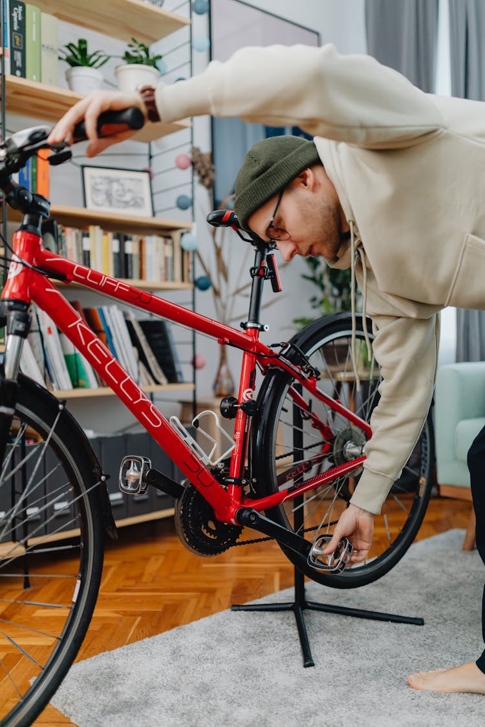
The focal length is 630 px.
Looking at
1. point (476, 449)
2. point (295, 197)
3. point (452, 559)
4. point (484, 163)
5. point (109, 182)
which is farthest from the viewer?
point (109, 182)

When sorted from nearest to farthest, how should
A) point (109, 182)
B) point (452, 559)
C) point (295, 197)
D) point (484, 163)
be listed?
1. point (484, 163)
2. point (295, 197)
3. point (452, 559)
4. point (109, 182)

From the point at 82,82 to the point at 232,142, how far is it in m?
0.95

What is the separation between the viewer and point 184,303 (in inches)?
108

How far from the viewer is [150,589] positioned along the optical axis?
173 cm

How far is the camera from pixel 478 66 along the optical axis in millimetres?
2873

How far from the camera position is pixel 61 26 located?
2.33 meters

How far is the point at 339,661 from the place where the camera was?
4.27 ft

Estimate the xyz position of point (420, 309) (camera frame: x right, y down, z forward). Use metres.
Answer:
(0.28, -0.09, 1.01)

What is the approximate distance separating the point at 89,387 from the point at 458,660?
4.39 feet

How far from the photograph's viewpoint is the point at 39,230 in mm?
995

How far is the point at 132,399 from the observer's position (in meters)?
1.17

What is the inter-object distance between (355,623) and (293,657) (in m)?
0.23

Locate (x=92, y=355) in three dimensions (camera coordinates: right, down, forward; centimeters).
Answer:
(-26, -1, 110)

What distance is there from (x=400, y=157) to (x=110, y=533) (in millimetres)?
755

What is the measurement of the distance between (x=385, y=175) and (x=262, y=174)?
0.23m

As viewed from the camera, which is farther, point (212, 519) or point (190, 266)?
point (190, 266)

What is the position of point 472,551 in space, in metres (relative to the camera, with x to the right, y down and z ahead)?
(0.72, 0.59, 1.98)

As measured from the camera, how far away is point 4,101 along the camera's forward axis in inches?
72.1

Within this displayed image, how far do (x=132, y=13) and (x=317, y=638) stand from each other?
205cm

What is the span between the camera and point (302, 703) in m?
1.15

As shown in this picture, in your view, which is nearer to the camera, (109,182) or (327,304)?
(109,182)

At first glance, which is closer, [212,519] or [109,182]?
[212,519]
